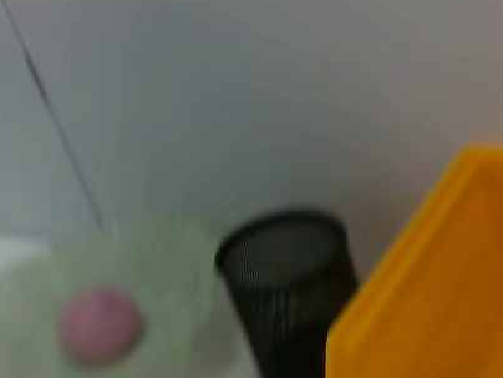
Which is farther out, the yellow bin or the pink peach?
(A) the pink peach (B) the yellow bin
A
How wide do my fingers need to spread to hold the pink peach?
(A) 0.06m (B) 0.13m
A
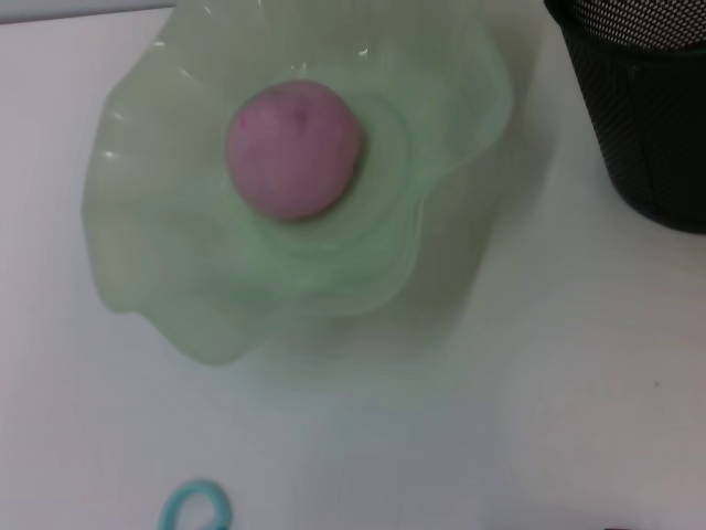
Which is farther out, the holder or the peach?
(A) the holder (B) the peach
B
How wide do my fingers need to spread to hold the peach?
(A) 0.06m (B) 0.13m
A
